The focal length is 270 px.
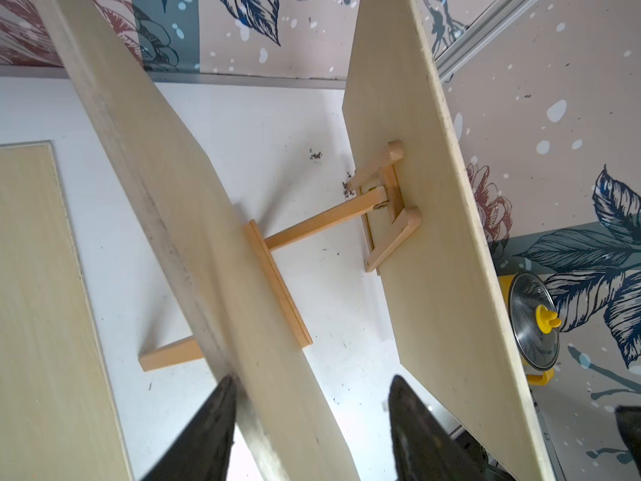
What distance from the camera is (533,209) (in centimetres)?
57.8

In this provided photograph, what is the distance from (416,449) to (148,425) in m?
0.395

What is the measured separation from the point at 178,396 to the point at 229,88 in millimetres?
468

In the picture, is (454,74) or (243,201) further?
(454,74)

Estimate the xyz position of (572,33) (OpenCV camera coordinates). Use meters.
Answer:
(0.437, -0.338, 0.479)

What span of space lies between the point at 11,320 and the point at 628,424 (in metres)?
0.559

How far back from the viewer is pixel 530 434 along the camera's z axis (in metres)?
0.181

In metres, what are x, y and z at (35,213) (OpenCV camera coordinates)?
(-0.356, -0.032, 0.323)

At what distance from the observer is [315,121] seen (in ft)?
1.795

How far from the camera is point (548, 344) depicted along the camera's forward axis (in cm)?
53.6

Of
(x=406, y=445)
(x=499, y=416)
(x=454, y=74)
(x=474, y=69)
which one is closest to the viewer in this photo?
(x=406, y=445)

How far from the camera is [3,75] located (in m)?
0.340

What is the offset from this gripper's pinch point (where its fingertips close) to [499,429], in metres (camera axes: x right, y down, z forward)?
(0.138, 0.085, 0.116)

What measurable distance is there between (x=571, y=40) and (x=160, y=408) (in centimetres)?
84.5

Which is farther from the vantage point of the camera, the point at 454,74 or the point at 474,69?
the point at 454,74

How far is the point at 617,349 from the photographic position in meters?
0.513

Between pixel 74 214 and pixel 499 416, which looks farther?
pixel 74 214

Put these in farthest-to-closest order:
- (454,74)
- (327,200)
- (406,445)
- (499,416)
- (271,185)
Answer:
(454,74), (327,200), (271,185), (499,416), (406,445)

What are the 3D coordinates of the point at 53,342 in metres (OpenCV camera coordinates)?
(-0.313, 0.112, 0.307)

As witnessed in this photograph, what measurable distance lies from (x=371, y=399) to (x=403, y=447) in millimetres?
454

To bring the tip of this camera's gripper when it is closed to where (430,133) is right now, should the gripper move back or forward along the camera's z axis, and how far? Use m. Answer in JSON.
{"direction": "forward", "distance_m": 0.124}

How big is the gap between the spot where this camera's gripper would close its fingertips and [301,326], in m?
0.299

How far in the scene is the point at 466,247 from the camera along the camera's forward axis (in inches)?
8.05

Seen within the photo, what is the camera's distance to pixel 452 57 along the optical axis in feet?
2.138

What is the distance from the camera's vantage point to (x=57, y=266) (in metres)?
0.322

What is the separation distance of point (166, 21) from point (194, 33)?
0.040 metres

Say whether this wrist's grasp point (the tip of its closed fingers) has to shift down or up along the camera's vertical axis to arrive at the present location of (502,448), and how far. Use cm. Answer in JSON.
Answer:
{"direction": "down", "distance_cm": 10.0}
